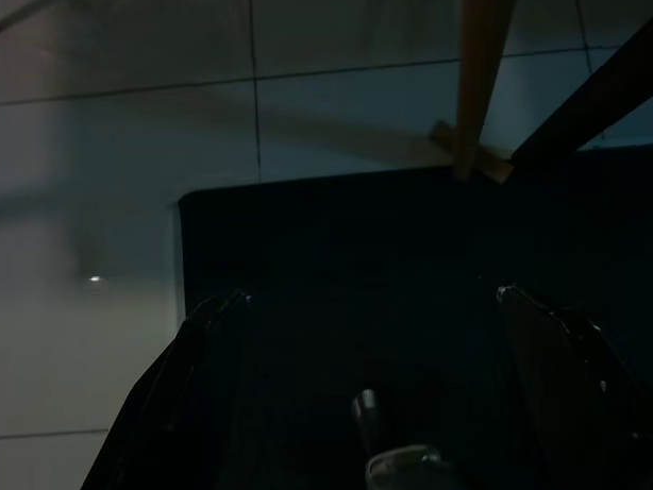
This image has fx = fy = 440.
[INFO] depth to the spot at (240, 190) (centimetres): 70.7
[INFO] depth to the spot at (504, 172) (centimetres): 67.7
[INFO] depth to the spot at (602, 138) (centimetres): 69.2
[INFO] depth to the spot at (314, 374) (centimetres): 65.7
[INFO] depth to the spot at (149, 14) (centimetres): 81.0
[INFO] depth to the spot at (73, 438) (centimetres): 65.0
